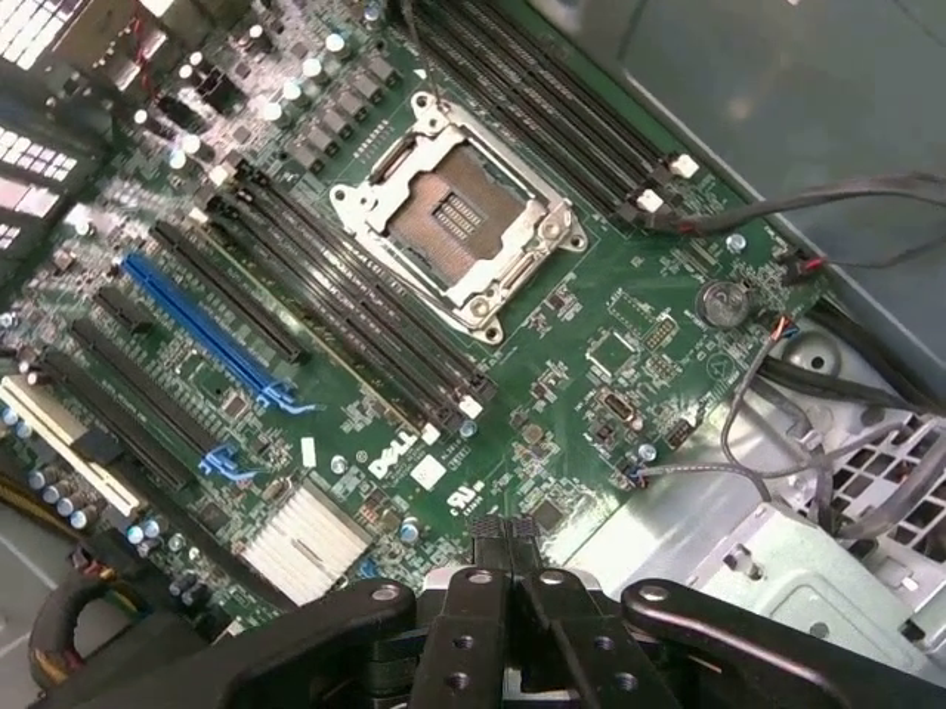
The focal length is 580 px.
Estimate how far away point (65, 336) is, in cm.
27.8
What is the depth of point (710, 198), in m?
0.258
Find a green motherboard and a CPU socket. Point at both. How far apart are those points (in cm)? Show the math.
Green motherboard: at (606, 368), depth ≈ 26.4 cm
CPU socket: at (454, 213), depth ≈ 26.3 cm
Difference across the image ≈ 9.8 cm
Depth difference = 26.4 − 26.3 = 0.1 cm
Straight-line distance = √(difference across the image² + depth difference²) = √(9.8² + 0.1²) = 9.8 cm
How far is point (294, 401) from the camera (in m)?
0.263
